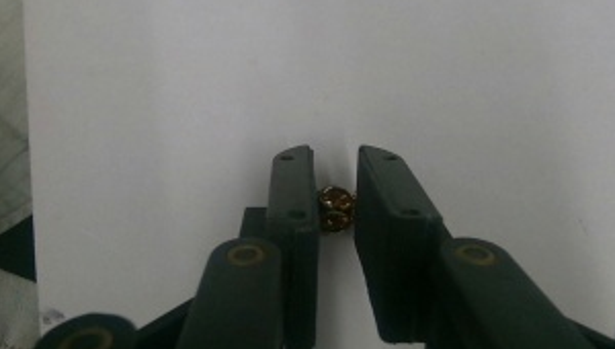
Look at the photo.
how far is it the small gold bead at x=339, y=210 to the point at x=124, y=196
In centimetres, please. Digits only.
5.6
The small gold bead at x=339, y=210 is how far from the camera? In centimetres, please. Digits only.
9.8
What is the depth value of the point at x=341, y=280? In centimetres, please. Digits only.
11.5
Is the gap between the camera and the point at x=333, y=212 smaller than 18cm? True or false?
True
depth from camera for the point at x=175, y=29
In centimetres, please. Digits only.
11.6
need distance the point at x=175, y=29 to the point at x=261, y=159
In centimetres, please. Digits only.
4.2
If I'm looking through this camera, how far away is the point at x=124, y=196? In centimetres, please. Digits only.
11.3
please estimate depth for the point at x=261, y=159
In centimetres, please. Digits only.
11.6
